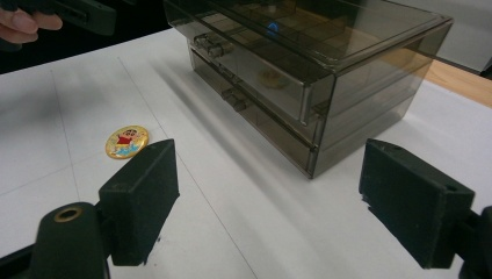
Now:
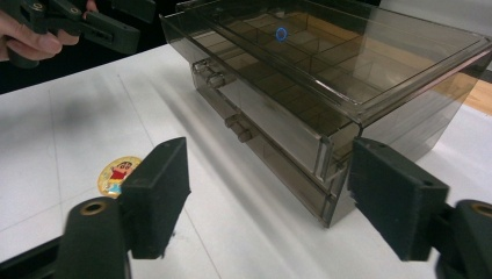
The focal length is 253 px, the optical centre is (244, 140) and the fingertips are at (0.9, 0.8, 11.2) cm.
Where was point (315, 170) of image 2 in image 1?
[300, 116]
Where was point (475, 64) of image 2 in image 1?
[431, 38]
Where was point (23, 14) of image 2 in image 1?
out of view
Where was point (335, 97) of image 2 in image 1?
[318, 56]
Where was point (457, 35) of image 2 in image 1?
[419, 14]
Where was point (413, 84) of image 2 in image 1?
[379, 48]
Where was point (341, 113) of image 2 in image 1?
[321, 67]
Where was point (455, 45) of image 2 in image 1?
[415, 22]
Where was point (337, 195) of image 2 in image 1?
[318, 146]
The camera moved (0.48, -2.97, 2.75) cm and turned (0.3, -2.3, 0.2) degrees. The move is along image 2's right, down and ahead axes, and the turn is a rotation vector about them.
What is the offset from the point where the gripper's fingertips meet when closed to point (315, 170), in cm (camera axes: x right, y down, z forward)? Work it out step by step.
Same point in image 1: (300, 116)
Lens distortion: small
Without the rotation = (300, 116) rotated by (-0.3, 2.3, -0.2) degrees = (311, 117)
Parallax in y = 117 − 170 = -53 px
Pixels from centre = 117 − 140 = -23 px
Depth = (focal length × move down − pixels from centre × move ahead) ÷ parallax = (253 × (-2.97) − (-23) × 2.75) ÷ (-53) = (-751.41 − (-63.25)) ÷ (-53) = -688.16 ÷ (-53) = 13.0 cm
Right of the camera = (x − centre x) × depth ÷ focal length = (315 − 244) × 13.0 ÷ 253 = 3.6 cm
Down from the camera = (y − centre y) × depth ÷ focal length = (170 − 140) × 13.0 ÷ 253 = 1.5 cm
From the fingertips = (right, down, depth) − fingertips = (3.6, 1.5, 13.0) − (0.9, 0.8, 11.2) = (2.7, 0.7, 1.8) cm
If I closed now, would that point be between the fingertips? maybe
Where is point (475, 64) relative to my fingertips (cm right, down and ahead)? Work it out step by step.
Same point in image 1: (431, 38)
Lens distortion: small
Without the rotation = (431, 38) rotated by (-0.3, 2.3, -0.2) degrees = (446, 36)
Parallax in x = 446 − 475 = -29 px
Pixels from centre = 446 − 244 = 202 px
Depth = (focal length × move right − pixels from centre × move ahead) ÷ parallax = (253 × 0.48 − 202 × 2.75) ÷ (-29) = (121.44 − 555.5) ÷ (-29) = -434.06 ÷ (-29) = 15.0 cm
Right of the camera = (x − centre x) × depth ÷ focal length = (475 − 244) × 15.0 ÷ 253 = 13.7 cm
Down from the camera = (y − centre y) × depth ÷ focal length = (64 − 140) × 15.0 ÷ 253 = -4.5 cm
From the fingertips = (right, down, depth) − fingertips = (13.7, -4.5, 15.0) − (0.9, 0.8, 11.2) = (12.8, -5.3, 3.8) cm
If I closed now, would that point be between the fingertips? no
